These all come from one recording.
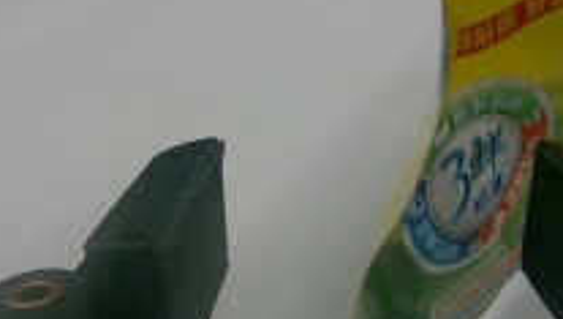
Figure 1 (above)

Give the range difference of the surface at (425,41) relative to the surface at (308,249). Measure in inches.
4.6 inches.

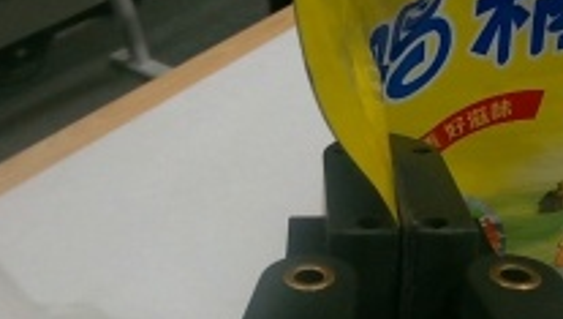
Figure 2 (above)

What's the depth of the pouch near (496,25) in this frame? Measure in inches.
Somewhere near 3.9 inches.

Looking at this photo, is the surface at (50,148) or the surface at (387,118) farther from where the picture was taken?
The surface at (50,148) is the more distant one.

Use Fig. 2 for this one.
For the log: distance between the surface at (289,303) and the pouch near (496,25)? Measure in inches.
Roughly 2.4 inches.

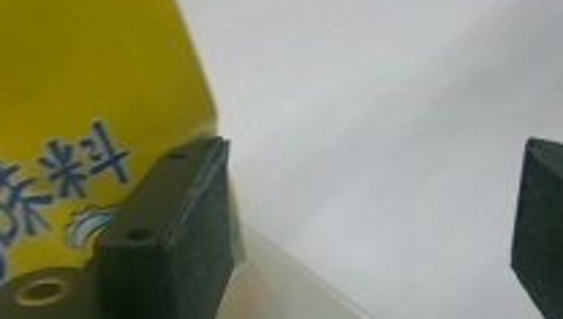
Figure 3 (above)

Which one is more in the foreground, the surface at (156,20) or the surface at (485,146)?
the surface at (156,20)

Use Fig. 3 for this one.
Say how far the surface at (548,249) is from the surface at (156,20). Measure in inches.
That's roughly 3.6 inches.

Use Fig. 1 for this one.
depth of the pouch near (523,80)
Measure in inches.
Depth: 4.4 inches.

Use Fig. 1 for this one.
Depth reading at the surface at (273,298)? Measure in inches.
Maybe 8.9 inches.

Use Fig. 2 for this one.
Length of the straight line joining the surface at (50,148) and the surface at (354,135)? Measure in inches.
Straight line: 17.5 inches.

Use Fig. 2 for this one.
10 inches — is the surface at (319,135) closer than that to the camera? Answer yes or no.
no

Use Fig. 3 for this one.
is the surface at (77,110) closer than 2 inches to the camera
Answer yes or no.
no

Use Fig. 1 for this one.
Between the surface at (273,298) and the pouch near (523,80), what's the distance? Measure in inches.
That's roughly 5.6 inches.

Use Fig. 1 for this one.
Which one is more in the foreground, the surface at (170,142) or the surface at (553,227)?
The nearer one is the surface at (553,227).

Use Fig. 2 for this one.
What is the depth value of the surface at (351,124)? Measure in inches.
Maybe 3.5 inches.

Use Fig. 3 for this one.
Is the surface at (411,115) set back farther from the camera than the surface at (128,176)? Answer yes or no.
yes

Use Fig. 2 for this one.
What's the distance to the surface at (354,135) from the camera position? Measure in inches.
Maybe 3.5 inches.

